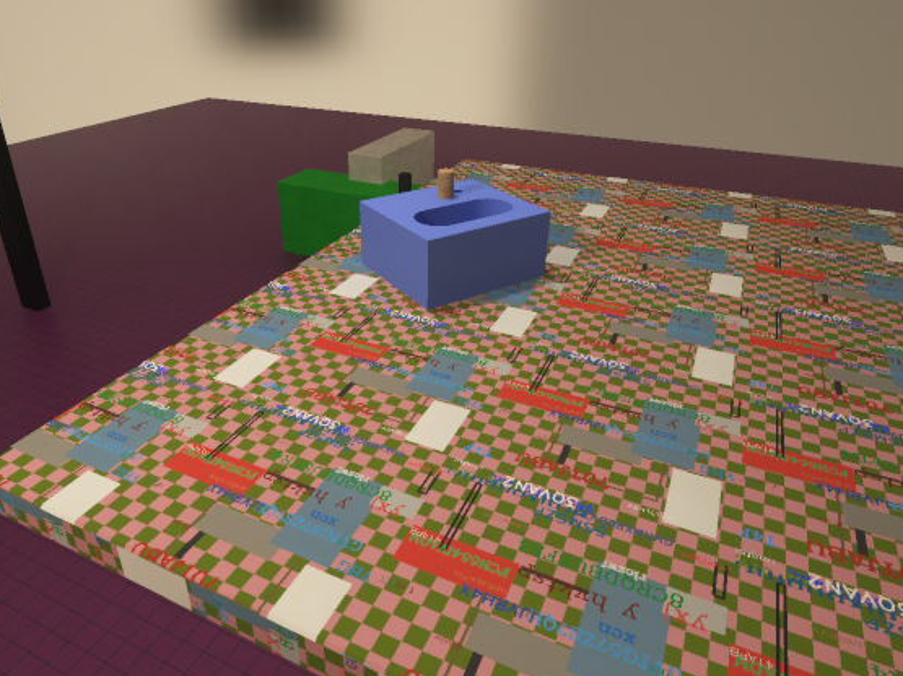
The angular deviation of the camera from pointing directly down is 60°.
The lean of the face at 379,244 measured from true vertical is 0°.
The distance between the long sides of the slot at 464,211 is 5.0 cm.
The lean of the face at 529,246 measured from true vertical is 0°.
